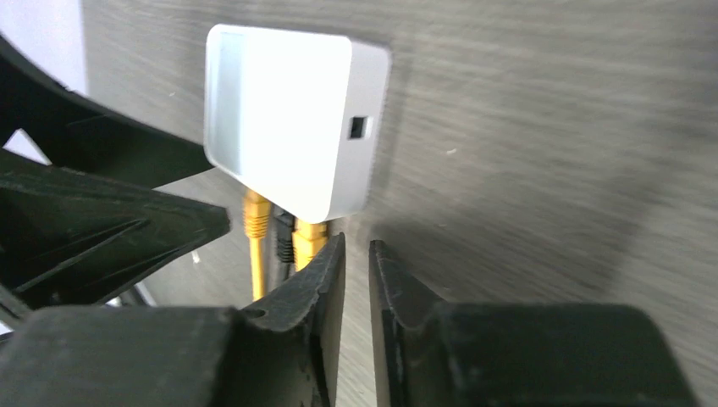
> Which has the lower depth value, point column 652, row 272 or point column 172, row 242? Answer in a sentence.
The closer one is point column 652, row 272.
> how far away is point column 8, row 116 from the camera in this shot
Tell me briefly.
Around 17.1cm.
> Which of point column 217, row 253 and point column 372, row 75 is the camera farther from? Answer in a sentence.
Point column 217, row 253 is further.
